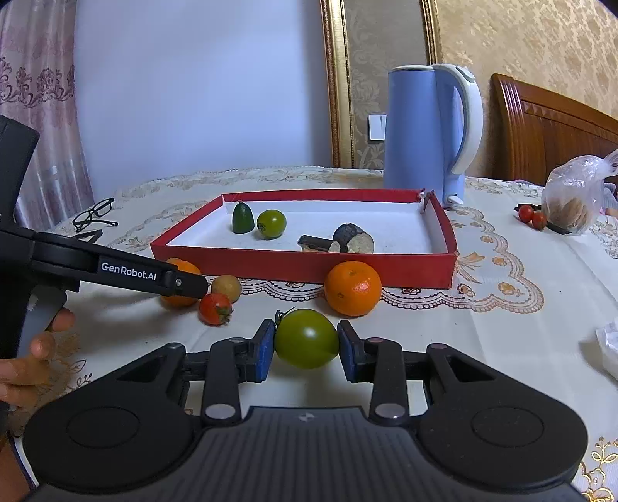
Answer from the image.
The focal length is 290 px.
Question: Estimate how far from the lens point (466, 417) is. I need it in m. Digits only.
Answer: 0.049

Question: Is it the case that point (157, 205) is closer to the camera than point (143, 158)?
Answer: yep

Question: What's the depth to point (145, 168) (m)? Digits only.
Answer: 1.108

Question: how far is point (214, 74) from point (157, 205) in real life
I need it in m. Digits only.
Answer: 0.694

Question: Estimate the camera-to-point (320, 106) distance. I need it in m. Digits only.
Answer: 0.953

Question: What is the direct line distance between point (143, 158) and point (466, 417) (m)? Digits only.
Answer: 1.373

